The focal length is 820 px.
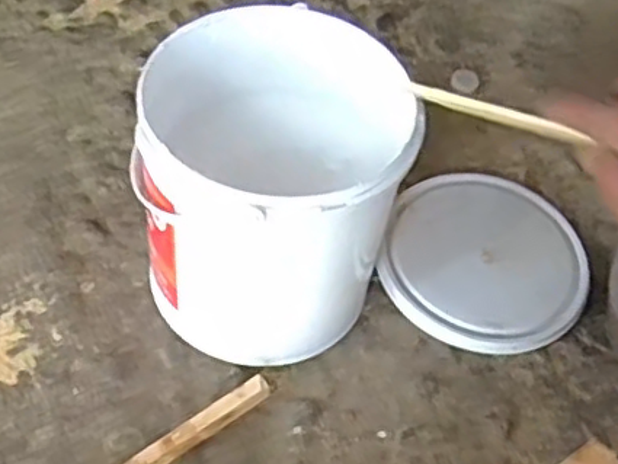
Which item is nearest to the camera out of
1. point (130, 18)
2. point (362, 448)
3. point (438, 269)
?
point (362, 448)

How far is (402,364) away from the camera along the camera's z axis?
2.062ft

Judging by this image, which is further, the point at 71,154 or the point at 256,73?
the point at 71,154

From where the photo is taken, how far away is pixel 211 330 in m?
0.60

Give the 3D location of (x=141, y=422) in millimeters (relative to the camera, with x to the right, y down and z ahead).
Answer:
(-120, 136, 577)

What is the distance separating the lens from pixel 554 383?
635 mm

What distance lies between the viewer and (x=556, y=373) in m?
0.64

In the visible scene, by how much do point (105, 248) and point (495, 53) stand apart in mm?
450

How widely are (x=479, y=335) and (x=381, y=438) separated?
0.12 m

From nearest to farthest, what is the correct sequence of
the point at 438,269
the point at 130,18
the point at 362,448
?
the point at 362,448
the point at 438,269
the point at 130,18

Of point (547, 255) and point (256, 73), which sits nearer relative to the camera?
point (256, 73)

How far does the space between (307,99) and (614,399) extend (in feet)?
1.07

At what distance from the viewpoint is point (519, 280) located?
675 mm

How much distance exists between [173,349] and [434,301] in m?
0.21

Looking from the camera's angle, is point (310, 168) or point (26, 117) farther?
point (26, 117)

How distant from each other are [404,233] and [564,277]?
0.14 metres

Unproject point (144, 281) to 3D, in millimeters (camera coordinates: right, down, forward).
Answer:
(-131, 40, 649)

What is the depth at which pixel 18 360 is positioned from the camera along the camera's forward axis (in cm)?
59.5

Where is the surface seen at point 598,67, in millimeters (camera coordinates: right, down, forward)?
(303, -171, 883)

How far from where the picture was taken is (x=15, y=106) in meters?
0.74

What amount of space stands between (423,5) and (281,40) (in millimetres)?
376

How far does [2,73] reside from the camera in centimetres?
76.1

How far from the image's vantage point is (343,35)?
21.97 inches
